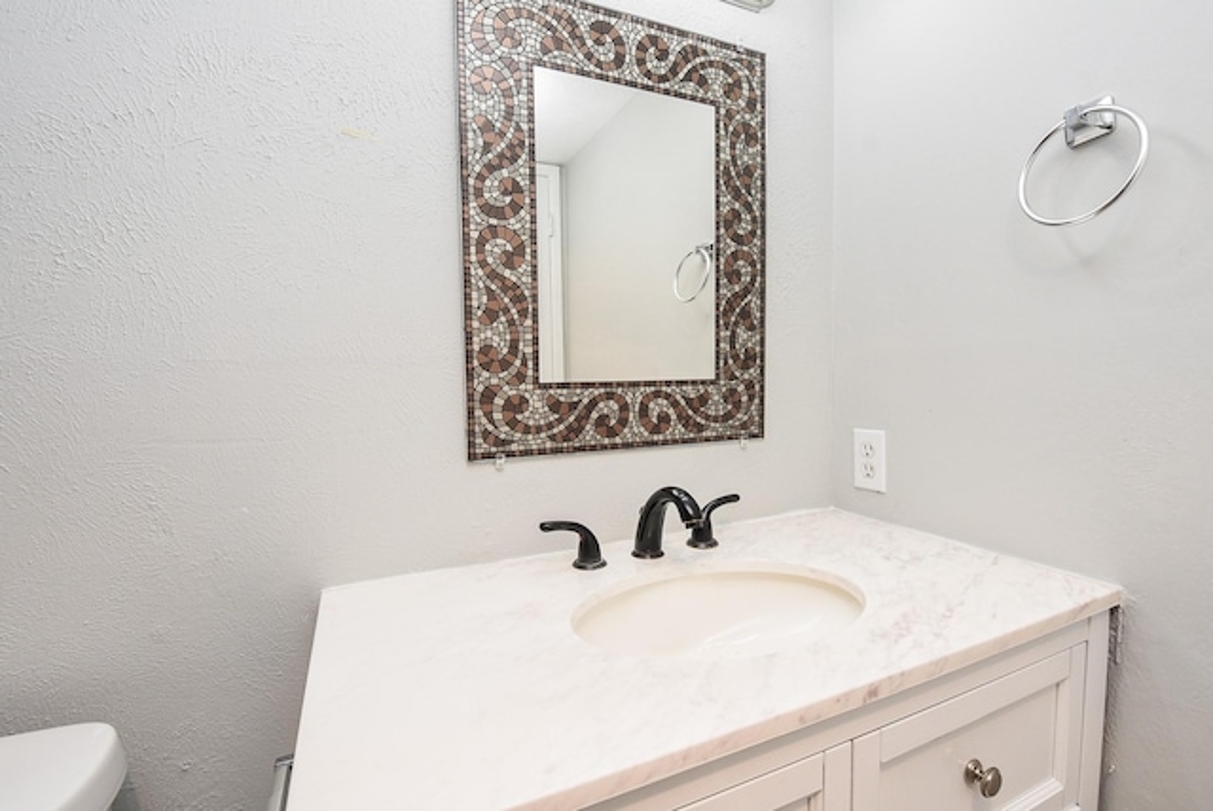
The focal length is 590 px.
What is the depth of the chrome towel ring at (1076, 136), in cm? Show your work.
Edges: (1133, 111), (1032, 221)
Real size ≈ 21.1 cm
Size in the image = √((1133 − 1032)² + (221 − 111)²) = 149 px
Depth = focal length × real size / size in the image = 590 × 21.1 / 149 = 83.6 cm
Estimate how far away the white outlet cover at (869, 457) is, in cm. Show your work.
Edges: (869, 429), (870, 491)
Real size ≈ 12.8 cm
Size in the image = √((870 − 869)² + (491 − 429)²) = 62 px
Depth = focal length × real size / size in the image = 590 × 12.8 / 62 = 121.8 cm
